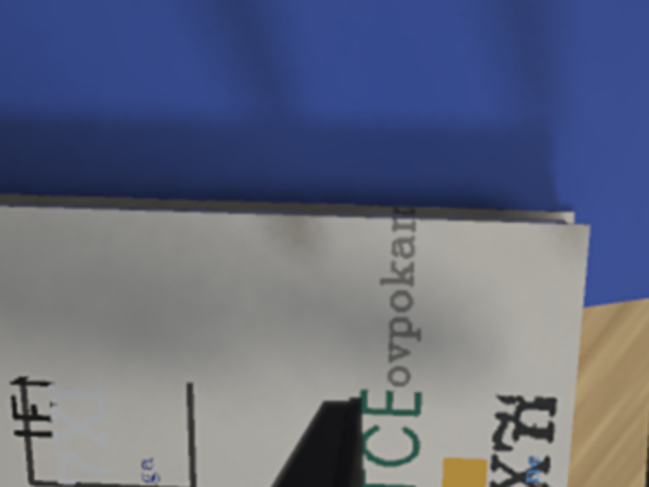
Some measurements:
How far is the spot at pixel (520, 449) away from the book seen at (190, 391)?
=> 6.8 cm
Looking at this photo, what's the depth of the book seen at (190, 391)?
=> 13.2 cm
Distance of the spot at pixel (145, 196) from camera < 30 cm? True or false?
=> True
